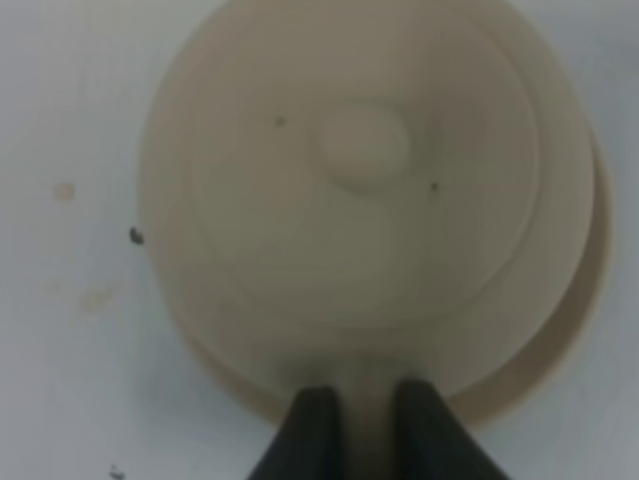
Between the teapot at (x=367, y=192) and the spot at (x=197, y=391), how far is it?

Around 6.6 centimeters

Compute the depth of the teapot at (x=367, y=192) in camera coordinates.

Around 14.1 centimeters

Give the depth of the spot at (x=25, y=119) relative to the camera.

Around 18.4 centimeters

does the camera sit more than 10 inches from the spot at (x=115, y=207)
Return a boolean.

False

